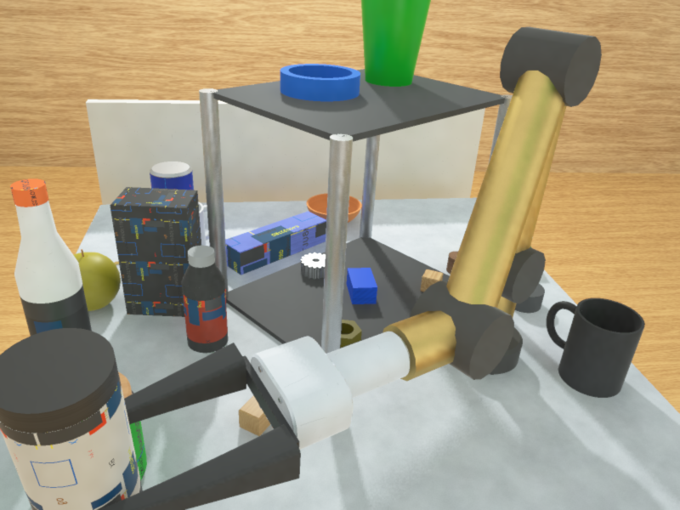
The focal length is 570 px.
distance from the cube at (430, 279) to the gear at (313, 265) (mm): 173
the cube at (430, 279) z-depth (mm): 817
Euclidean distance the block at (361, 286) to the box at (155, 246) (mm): 277
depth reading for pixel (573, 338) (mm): 658
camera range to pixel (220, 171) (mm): 708
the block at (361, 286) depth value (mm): 786
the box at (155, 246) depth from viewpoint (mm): 708
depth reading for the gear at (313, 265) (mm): 844
